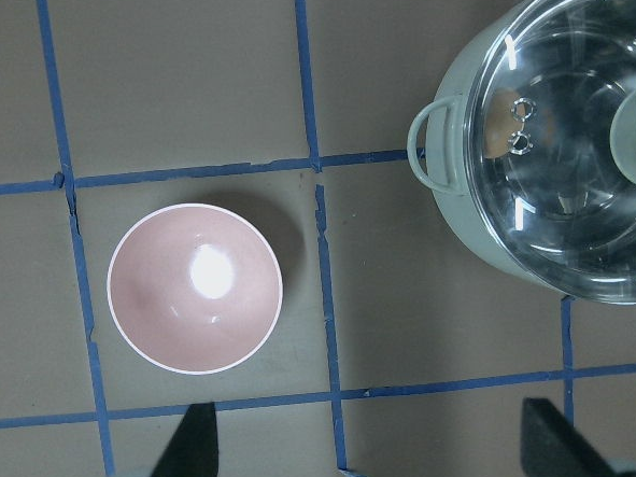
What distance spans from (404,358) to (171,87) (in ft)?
1.142

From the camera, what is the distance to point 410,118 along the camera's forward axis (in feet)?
1.560

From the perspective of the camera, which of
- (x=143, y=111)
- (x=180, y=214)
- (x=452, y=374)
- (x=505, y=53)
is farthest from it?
(x=452, y=374)

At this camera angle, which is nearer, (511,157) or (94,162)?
(511,157)

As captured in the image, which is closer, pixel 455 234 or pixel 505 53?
pixel 505 53

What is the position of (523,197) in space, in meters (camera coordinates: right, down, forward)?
(0.183, -0.036, 0.442)

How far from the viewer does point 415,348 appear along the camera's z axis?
0.504m

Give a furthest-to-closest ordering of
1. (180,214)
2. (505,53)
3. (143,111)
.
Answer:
(143,111) > (180,214) > (505,53)

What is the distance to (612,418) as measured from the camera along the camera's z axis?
0.513m

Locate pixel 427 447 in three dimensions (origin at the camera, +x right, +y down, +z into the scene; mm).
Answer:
(114, 217, 518)

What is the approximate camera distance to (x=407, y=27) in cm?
46.5

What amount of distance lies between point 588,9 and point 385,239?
0.251 metres

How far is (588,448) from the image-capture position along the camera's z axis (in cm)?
11.7

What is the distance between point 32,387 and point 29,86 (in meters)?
0.296

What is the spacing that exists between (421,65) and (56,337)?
0.446 m

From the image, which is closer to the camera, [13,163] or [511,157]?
[511,157]

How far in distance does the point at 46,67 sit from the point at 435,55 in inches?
14.36

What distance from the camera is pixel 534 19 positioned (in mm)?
345

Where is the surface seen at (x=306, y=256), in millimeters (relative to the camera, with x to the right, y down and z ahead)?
(-12, 18, 493)

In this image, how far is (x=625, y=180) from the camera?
440 millimetres

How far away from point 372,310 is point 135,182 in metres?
0.264

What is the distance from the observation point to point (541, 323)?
0.501 m

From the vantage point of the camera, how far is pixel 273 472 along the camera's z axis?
521 mm
